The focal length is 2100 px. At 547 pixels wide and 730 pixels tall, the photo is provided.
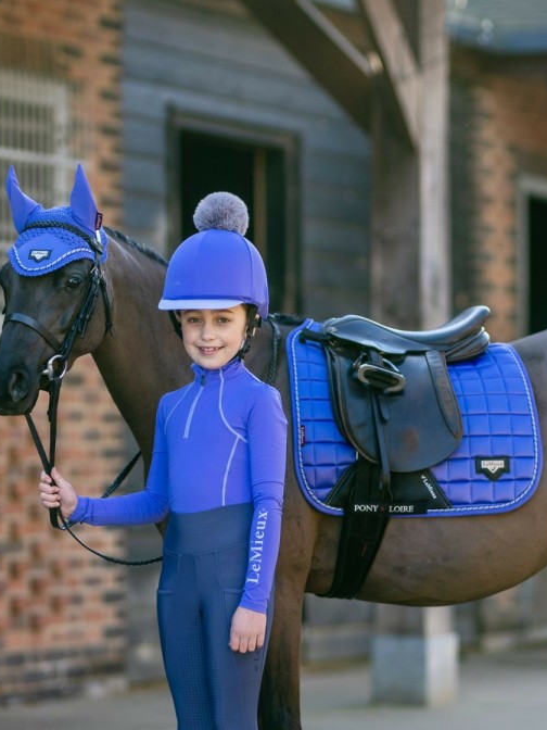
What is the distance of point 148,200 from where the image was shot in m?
11.6

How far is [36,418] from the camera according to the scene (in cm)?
1048

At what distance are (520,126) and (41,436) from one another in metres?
5.38

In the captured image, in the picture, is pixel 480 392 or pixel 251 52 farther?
pixel 251 52

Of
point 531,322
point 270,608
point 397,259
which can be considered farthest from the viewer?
point 531,322

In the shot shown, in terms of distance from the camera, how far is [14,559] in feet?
34.2

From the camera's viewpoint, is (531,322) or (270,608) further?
(531,322)

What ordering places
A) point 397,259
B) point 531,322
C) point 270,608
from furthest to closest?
point 531,322 → point 397,259 → point 270,608

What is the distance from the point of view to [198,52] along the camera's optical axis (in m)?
12.0

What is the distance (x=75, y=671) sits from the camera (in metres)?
10.8

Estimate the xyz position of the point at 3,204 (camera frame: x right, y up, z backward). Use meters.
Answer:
(-1.34, 0.80, -10.53)

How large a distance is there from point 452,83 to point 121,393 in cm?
876

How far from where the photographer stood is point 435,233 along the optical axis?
34.0 ft

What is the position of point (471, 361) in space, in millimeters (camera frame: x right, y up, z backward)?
(561, 11, -5922)

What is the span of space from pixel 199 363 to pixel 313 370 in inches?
23.8

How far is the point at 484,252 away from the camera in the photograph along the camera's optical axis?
46.2 ft

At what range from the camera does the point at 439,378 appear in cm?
577

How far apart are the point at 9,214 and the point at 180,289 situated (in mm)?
5731

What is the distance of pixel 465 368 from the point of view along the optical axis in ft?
19.3

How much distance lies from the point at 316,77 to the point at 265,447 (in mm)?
6177

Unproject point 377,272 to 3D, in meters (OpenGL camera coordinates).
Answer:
(0.51, 0.46, -10.40)

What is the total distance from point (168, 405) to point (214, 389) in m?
0.15

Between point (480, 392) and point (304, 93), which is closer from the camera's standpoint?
point (480, 392)
